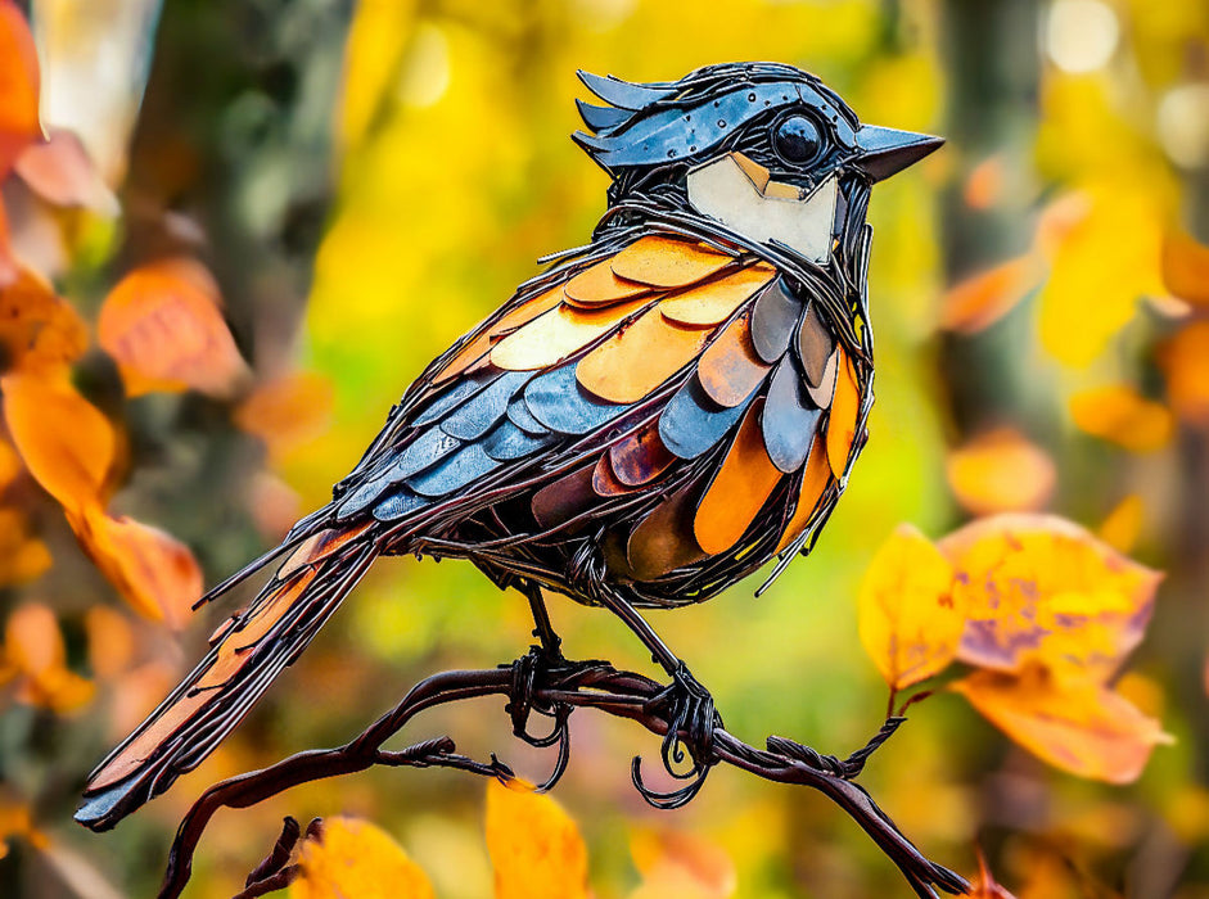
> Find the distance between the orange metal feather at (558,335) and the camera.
39.6cm
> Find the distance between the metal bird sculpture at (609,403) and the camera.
38.5cm
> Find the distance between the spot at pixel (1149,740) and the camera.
50.7cm
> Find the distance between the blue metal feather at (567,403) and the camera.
38.6cm
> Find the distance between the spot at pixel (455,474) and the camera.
38.4cm
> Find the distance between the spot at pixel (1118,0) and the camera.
53.0cm
